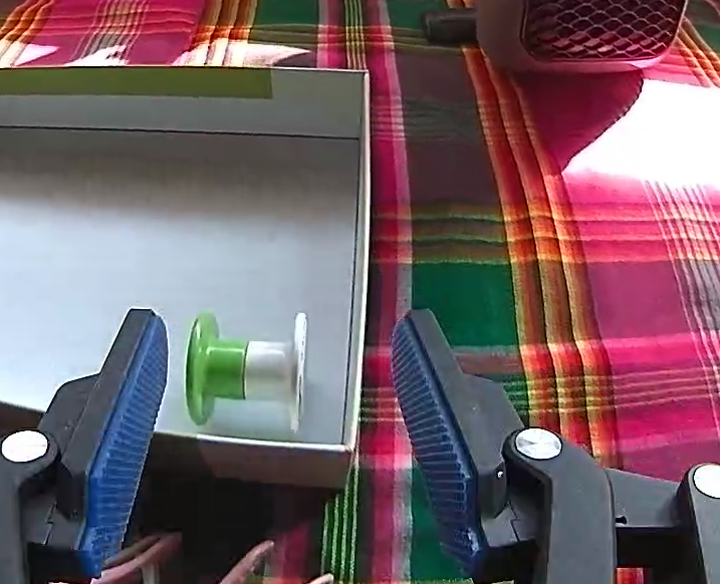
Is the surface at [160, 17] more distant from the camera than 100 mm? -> yes
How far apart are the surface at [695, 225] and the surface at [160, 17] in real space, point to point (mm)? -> roughly 294 mm
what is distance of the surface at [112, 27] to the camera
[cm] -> roughly 30.4 cm
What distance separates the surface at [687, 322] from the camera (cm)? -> roughly 20.8 cm
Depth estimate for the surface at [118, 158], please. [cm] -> roughly 23.8 cm
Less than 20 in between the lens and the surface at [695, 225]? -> yes
